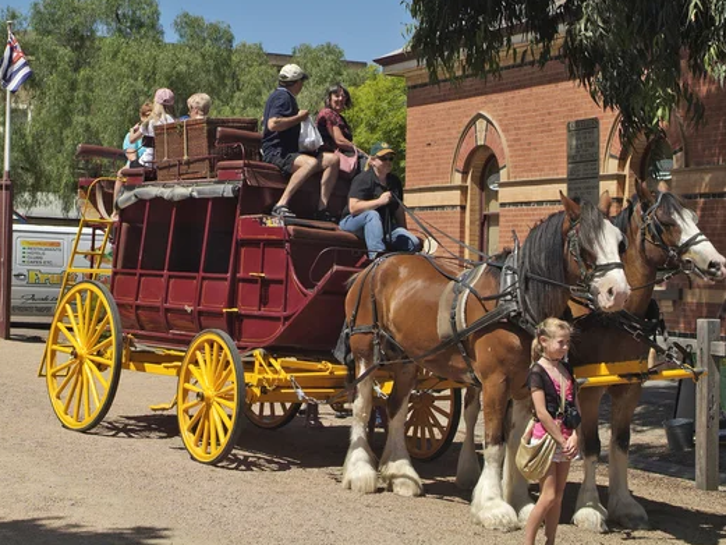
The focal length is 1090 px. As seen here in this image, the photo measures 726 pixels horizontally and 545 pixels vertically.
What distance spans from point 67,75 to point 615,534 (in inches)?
1354

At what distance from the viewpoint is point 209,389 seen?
8.55 m

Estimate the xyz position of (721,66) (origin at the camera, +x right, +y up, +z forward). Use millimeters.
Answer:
(3191, 1838, 9823)

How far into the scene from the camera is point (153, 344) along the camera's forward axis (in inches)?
391

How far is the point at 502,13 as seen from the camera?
36.1 feet

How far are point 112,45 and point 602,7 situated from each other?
31.2m

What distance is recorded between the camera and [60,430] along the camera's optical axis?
9854 mm

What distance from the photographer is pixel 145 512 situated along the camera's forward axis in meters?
6.78

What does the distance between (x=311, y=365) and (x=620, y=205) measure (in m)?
8.91

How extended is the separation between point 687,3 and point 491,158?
10597 mm

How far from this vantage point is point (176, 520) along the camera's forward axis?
658 cm

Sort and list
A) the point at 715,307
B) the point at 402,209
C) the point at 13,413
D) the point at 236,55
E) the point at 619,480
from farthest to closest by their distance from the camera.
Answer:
the point at 236,55 > the point at 715,307 > the point at 13,413 > the point at 402,209 > the point at 619,480

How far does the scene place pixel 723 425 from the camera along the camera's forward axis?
32.0 feet

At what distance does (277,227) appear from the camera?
8637 millimetres

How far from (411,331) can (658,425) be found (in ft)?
15.9

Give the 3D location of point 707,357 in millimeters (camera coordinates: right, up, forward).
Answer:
(2630, -650, 8421)

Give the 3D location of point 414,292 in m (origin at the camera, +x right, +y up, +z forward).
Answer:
(0.37, -0.14, 7.90)

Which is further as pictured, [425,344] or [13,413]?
[13,413]

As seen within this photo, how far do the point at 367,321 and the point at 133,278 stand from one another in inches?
113

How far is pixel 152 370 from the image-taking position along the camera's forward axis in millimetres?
9746

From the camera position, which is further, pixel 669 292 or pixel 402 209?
pixel 669 292

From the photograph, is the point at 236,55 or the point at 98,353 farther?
the point at 236,55

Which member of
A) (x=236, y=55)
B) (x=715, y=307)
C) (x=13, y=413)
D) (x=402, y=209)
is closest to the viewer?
(x=402, y=209)
